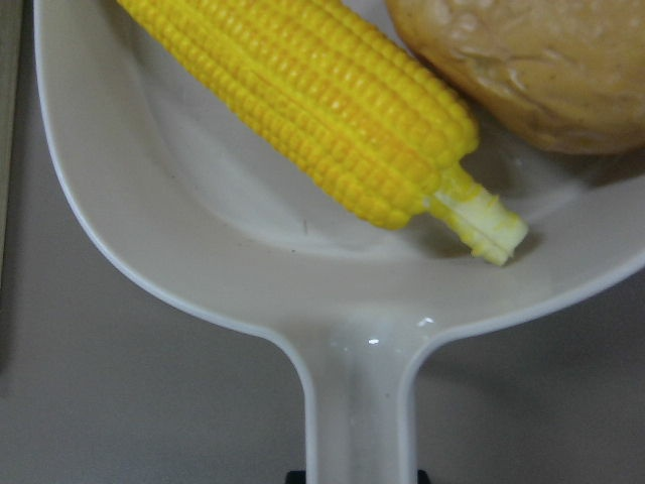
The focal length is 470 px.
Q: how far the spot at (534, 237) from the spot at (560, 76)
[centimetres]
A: 5.9
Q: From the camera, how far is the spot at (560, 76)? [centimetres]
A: 12.1
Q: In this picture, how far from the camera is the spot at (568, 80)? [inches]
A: 4.7
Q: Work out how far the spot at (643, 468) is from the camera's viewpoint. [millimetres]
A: 173
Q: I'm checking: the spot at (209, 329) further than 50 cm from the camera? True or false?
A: false
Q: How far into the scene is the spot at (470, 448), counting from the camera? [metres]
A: 0.189
